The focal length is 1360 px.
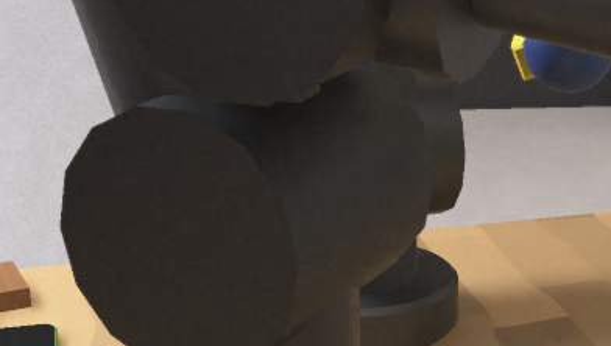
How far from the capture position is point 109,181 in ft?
1.724

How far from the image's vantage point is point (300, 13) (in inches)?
17.96

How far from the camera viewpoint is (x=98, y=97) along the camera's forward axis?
7.963 ft

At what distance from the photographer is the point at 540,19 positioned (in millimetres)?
459

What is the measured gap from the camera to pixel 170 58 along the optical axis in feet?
1.602

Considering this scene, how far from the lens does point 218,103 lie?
1.673 feet
